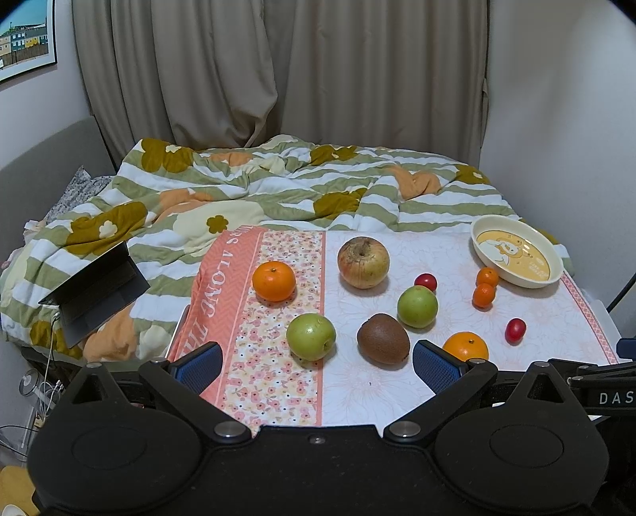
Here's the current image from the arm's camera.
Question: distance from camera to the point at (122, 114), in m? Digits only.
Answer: 1.187

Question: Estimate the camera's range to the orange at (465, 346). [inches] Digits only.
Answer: 11.4

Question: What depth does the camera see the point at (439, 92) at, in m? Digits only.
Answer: 1.259

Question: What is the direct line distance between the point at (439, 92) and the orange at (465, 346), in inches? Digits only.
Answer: 59.4

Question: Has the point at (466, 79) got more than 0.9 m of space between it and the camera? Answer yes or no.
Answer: yes

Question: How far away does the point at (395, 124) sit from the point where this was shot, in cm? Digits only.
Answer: 140.4

